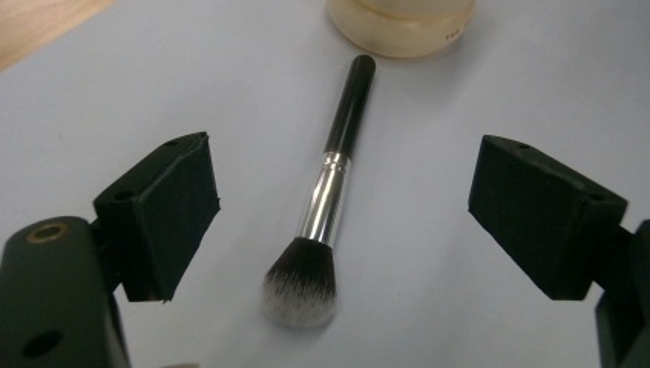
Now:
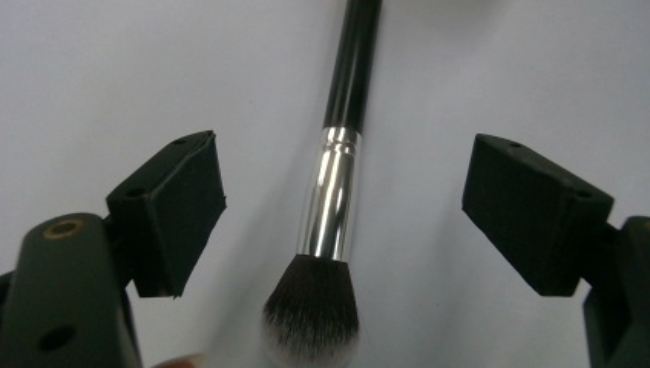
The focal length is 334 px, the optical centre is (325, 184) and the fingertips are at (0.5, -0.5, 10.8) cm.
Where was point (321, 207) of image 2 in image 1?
[317, 205]
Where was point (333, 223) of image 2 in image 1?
[325, 218]
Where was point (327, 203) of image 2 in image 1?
[322, 203]
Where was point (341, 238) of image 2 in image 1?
[329, 230]
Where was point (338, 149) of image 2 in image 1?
[333, 167]
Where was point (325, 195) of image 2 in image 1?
[321, 198]
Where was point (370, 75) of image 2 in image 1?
[362, 119]
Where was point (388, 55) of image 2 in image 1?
[377, 108]
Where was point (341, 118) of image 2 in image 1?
[337, 146]
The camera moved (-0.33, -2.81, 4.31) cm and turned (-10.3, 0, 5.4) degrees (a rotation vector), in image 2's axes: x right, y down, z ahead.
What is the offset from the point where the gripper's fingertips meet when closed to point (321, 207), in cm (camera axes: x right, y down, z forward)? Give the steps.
In image 1: (317, 205)
Lens distortion: small
Without the rotation = (317, 205) rotated by (10.3, 0, -5.4) degrees = (316, 146)
Parallax in y = 146 - 207 = -61 px
Pixels from centre = 146 - 184 = -38 px
Depth = (focal length * move down - pixels from centre * move ahead) / parallax = (334 * (-2.81) - (-38) * 4.31) / (-61) = (-938.54 - (-163.78)) / (-61) = -774.76 / (-61) = 12.7 cm
Right of the camera = (x - centre x) * depth / focal length = (321 - 325) * 12.7 / 334 = -0.2 cm
Down from the camera = (y - centre y) * depth / focal length = (207 - 184) * 12.7 / 334 = 0.9 cm
From the fingertips = (right, down, depth) - fingertips = (-0.2, 0.9, 12.7) - (0.5, -0.5, 10.8) = (-0.7, 1.4, 1.9) cm
Between the fingers? no
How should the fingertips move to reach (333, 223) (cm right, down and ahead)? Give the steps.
In image 1: (325, 218)
Lens distortion: small
Without the rotation = (325, 218) rotated by (10.3, 0, -5.4) degrees = (325, 158)
Parallax in y = 158 - 223 = -65 px
Pixels from centre = 158 - 184 = -26 px
Depth = (focal length * move down - pixels from centre * move ahead) / parallax = (334 * (-2.81) - (-26) * 4.31) / (-65) = (-938.54 - (-112.06)) / (-65) = -826.48 / (-65) = 12.7 cm
Right of the camera = (x - centre x) * depth / focal length = (333 - 325) * 12.7 / 334 = 0.3 cm
Down from the camera = (y - centre y) * depth / focal length = (223 - 184) * 12.7 / 334 = 1.5 cm
From the fingertips = (right, down, depth) - fingertips = (0.3, 1.5, 12.7) - (0.5, -0.5, 10.8) = (-0.2, 2.0, 1.9) cm
Between the fingers? no
